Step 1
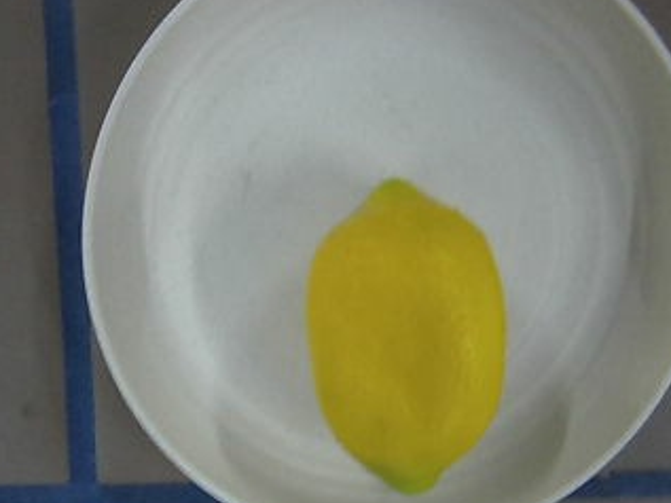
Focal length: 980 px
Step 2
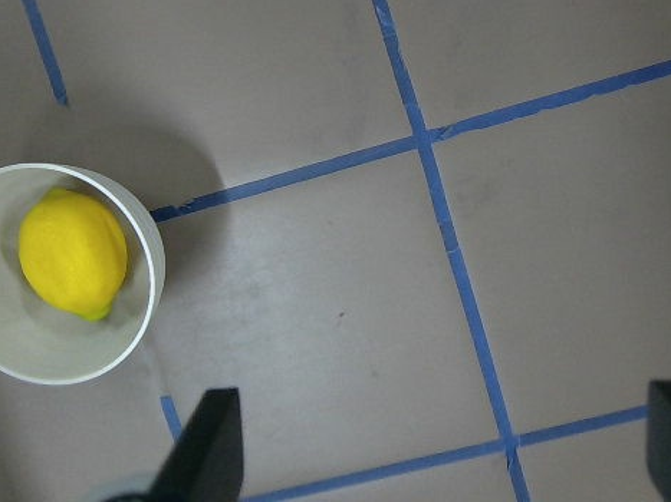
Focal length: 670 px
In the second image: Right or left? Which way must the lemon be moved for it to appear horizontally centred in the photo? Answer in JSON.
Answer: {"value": "right"}
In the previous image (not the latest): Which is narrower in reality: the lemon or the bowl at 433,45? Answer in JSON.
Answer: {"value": "lemon"}
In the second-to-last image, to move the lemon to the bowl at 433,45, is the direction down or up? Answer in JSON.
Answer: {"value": "up"}
